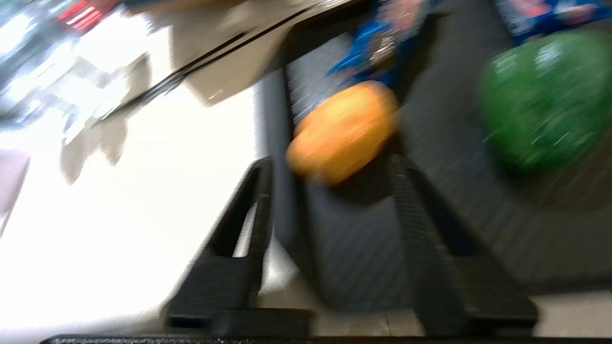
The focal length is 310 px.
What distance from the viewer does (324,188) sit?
0.306 meters

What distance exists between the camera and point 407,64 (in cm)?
33.1

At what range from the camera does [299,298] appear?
28.1 cm

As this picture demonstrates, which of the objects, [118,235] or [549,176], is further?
[118,235]

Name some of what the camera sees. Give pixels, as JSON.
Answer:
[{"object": "dark ribbed tray", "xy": [478, 224]}]

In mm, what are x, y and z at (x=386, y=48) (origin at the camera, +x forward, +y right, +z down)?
(312, 80, -127)

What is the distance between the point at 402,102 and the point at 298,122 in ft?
0.374

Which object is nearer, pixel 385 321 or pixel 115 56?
pixel 385 321

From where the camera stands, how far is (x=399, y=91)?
1.063 ft

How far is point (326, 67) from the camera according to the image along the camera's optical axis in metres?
0.365

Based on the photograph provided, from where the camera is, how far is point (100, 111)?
1.533ft

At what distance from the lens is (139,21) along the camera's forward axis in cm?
48.2

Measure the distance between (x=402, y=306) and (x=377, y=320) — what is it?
0.079ft

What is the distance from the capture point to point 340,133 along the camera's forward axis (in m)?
0.271

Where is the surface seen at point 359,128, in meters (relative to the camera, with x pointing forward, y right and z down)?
(0.271, 0.045, -0.039)

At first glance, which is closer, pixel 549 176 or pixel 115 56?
pixel 549 176

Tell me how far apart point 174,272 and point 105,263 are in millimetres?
91

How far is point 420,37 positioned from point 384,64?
0.208ft
